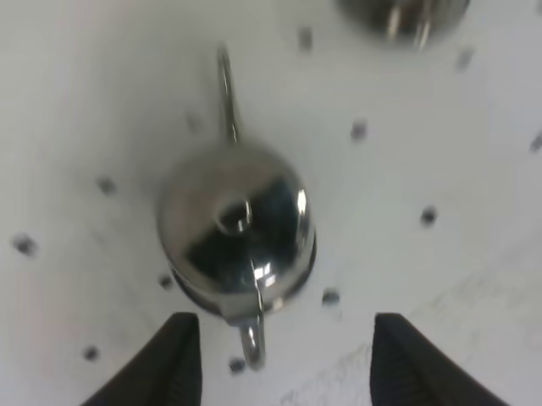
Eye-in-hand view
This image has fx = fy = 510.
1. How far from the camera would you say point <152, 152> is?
It's about 34.1 centimetres away.
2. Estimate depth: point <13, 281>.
31.9 centimetres from the camera.
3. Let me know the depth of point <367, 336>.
About 31.5 centimetres from the camera.
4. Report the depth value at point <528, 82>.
Roughly 35.4 centimetres.
